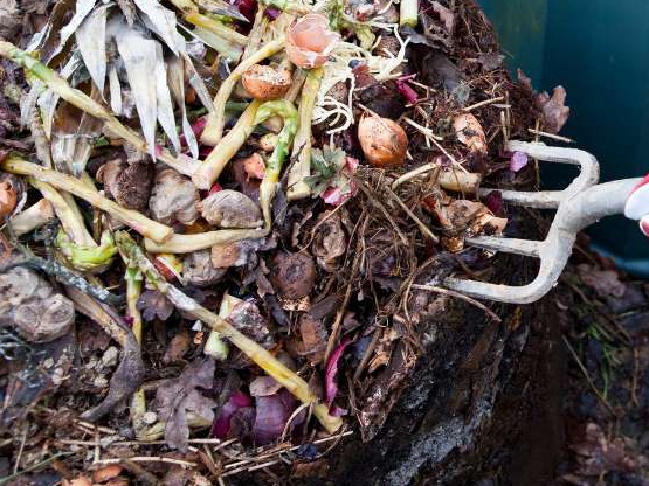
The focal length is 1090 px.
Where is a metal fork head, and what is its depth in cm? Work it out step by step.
Pixel: (554, 235)
Edge pixels: (497, 300), (582, 151)
Span in pixels = √((582 − 497)² + (300 − 151)²) = 172 px
True span ≈ 15.8 cm
Distance = focal length × true span / span in pixels = 1090 × 15.8 / 172 = 100.1 cm
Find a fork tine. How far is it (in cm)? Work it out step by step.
Pixel: (513, 291)
Edge pixels: (446, 286), (560, 273)
Span in pixels = √((560 − 446)² + (286 − 273)²) = 115 px
True span ≈ 10.4 cm
Distance = focal length × true span / span in pixels = 1090 × 10.4 / 115 = 98.6 cm
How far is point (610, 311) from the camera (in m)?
1.479
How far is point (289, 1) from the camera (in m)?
1.036
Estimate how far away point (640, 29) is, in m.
1.213
